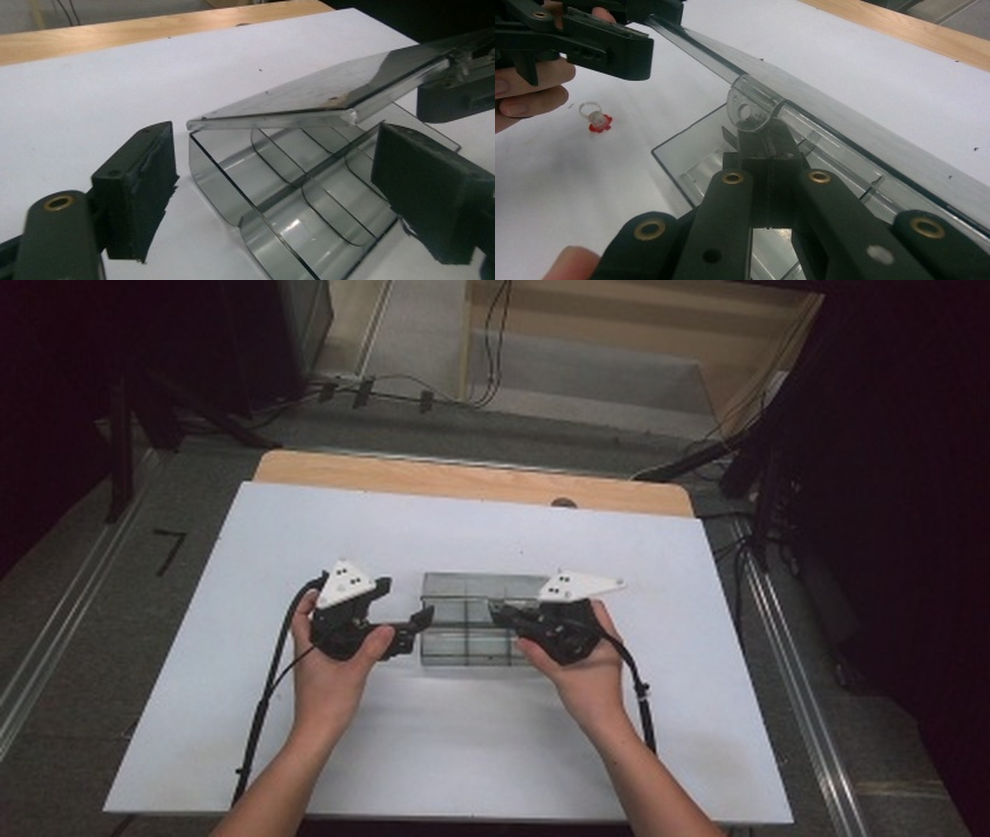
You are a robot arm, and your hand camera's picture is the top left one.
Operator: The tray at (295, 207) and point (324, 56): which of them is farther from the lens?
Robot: The more distant is point (324, 56).
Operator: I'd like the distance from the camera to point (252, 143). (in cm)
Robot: The camera is 24.1 centimeters from point (252, 143).
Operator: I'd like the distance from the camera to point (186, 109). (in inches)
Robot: That's 10.4 inches.
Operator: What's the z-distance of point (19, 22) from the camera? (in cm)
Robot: I'd estimate 146.2 centimeters.
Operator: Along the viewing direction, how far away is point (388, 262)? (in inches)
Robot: It's about 7.7 inches away.
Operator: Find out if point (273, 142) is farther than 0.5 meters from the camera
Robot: No.
